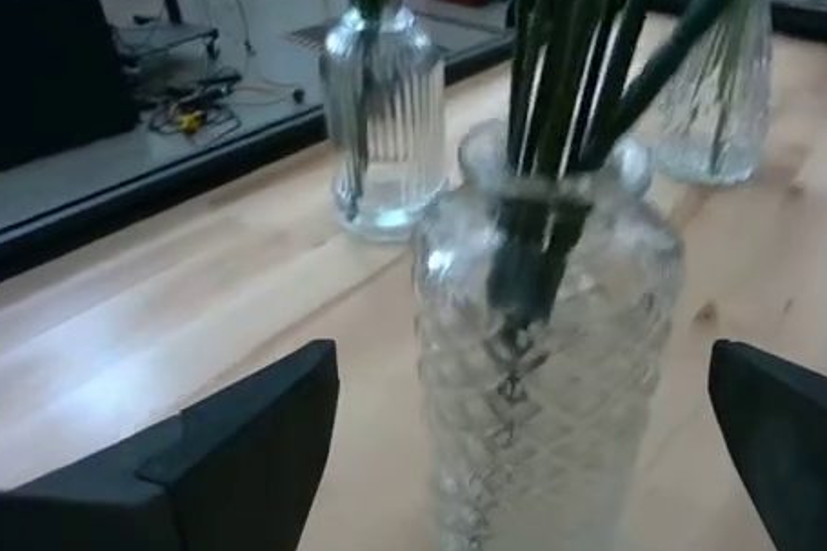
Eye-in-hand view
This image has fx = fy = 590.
lateral correction for the vase @ <382, 66>: left
Wrist-cam up/down from the gripper's centerline toward the vase @ <382, 66>: up
the vase @ <382, 66> z distance from camera (inches): 10.8
